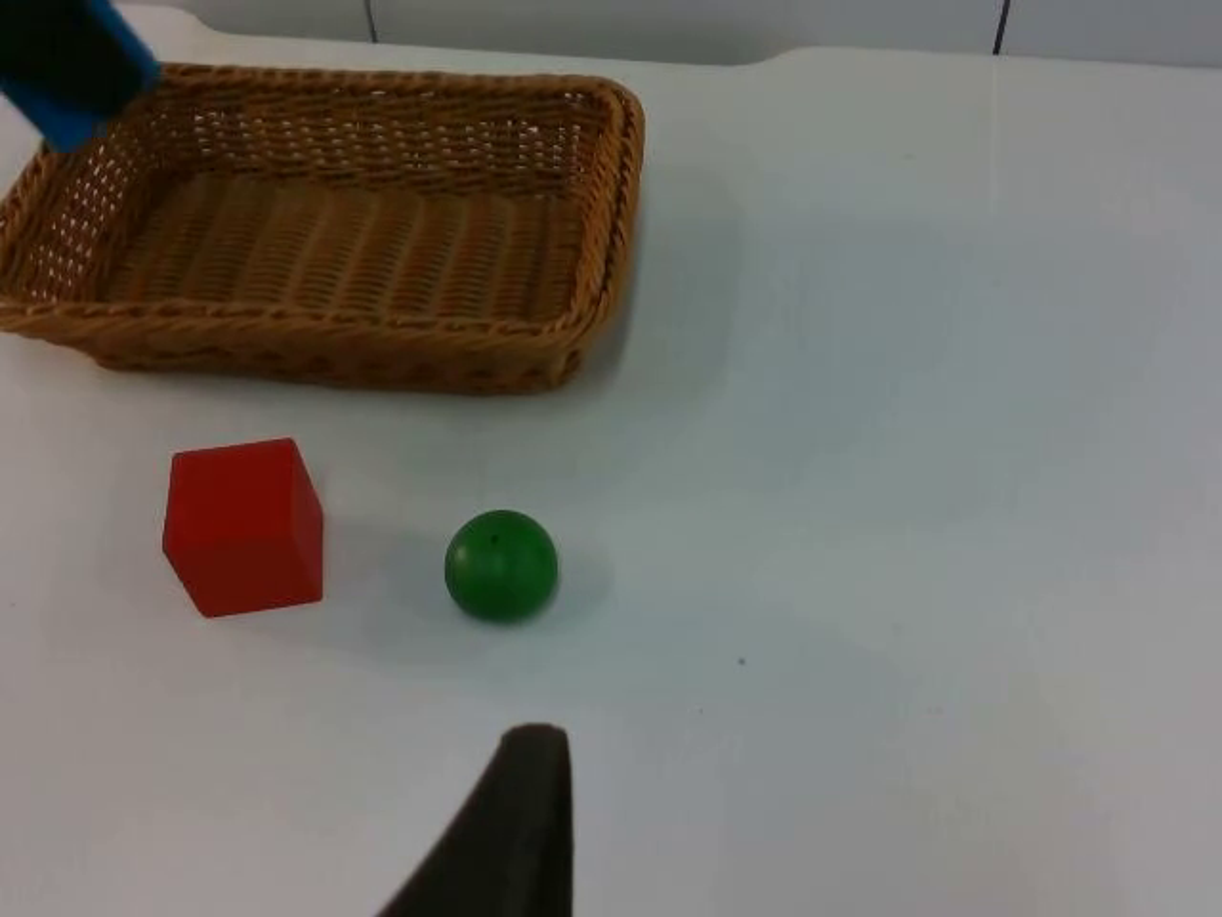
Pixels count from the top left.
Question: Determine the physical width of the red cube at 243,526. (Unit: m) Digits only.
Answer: 0.063

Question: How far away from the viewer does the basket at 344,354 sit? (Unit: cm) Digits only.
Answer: 51.4

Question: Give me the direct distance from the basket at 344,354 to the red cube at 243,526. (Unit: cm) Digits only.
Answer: 11.0

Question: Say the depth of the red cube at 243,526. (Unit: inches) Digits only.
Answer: 17.1

